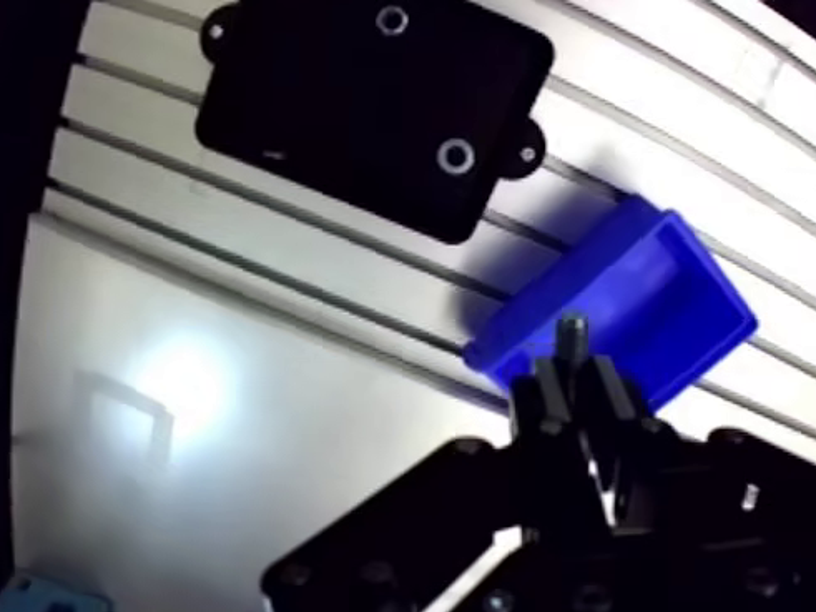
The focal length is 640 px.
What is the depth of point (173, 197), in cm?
41.8
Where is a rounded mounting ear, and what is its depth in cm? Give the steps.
Position in the image: (530, 148)
Edges: (513, 178), (540, 130)
Apparent size = sqrt((540 - 513)^2 + (178 - 130)^2) = 55 px
Physical size: about 3.6 cm
Distance = focal length * physical size / apparent size = 640 * 3.6 / 55 = 41.9 cm
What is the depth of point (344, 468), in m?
0.493
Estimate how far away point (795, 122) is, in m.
0.396
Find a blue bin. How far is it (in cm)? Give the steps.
Position in the image: (639, 278)
Edges: (553, 266), (669, 399)
Apparent size = sqrt((669 - 553)^2 + (399 - 266)^2) = 176 px
Physical size: about 11.7 cm
Distance = focal length * physical size / apparent size = 640 * 11.7 / 176 = 42.5 cm
